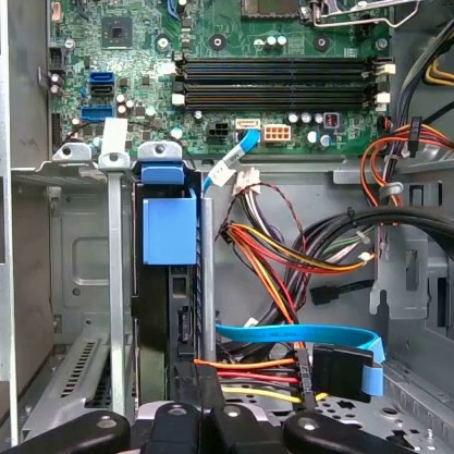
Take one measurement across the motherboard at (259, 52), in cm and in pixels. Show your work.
True size ≈ 24.2 cm
Edge pixels: (49, 52), (390, 52)
Size in pixels = 390 − 49 = 341 px
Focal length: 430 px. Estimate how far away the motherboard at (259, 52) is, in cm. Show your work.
Distance = focal length × true size ÷ size in pixels = 430 × 24.2 ÷ 341 = 30.5 cm
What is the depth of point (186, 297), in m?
0.18
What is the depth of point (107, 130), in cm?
24.9
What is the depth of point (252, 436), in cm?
9.8
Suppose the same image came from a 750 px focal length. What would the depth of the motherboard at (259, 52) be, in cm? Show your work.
Distance = focal length × true size ÷ size in pixels = 750 × 24.2 ÷ 341 = 53.2 cm
